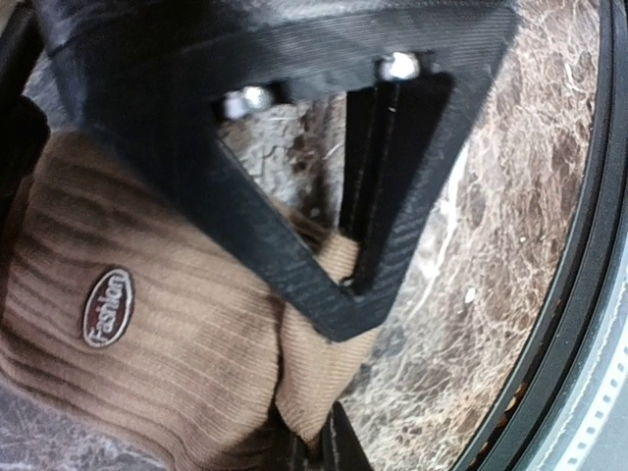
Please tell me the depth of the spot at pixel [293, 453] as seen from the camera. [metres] 0.064
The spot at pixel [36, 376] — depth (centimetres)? 7.8
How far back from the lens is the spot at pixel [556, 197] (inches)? 4.7
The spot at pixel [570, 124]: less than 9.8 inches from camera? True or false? True
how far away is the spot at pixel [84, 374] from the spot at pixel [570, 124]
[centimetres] 22.3
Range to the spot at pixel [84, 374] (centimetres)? 8.2
